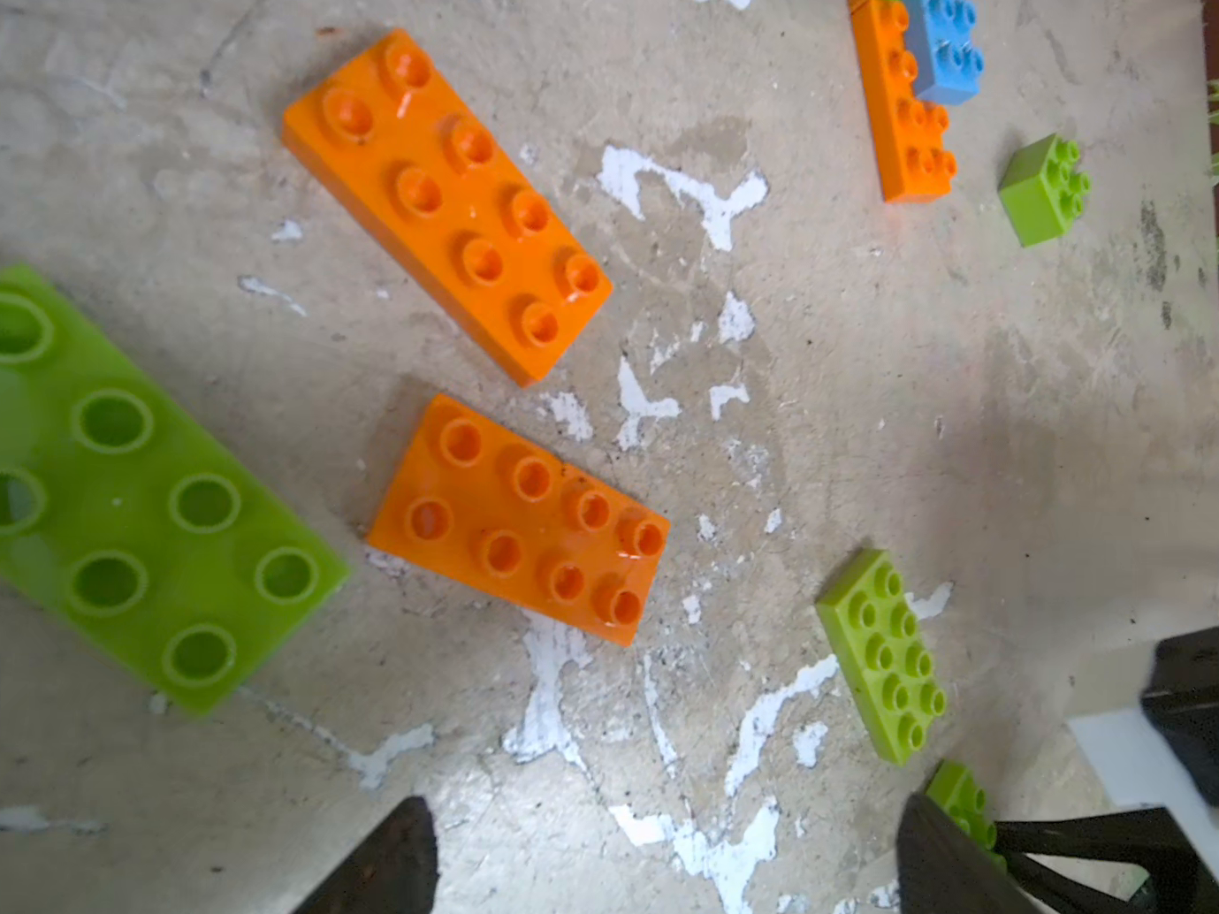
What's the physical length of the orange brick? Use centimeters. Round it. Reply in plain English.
Measured end to end, the orange brick is approximately 6 centimetres.

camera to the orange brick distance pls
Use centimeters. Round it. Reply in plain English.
The orange brick lies at roughly 13 centimetres from the camera.

